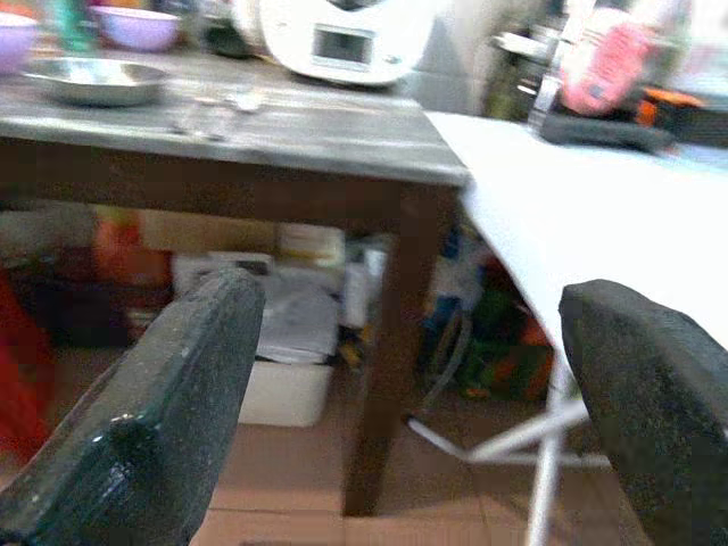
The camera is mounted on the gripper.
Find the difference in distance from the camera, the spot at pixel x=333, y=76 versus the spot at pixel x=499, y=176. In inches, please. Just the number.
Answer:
11.6
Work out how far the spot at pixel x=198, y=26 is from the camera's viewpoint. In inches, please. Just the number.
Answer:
38.8
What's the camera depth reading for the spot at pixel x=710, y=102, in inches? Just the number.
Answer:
32.6
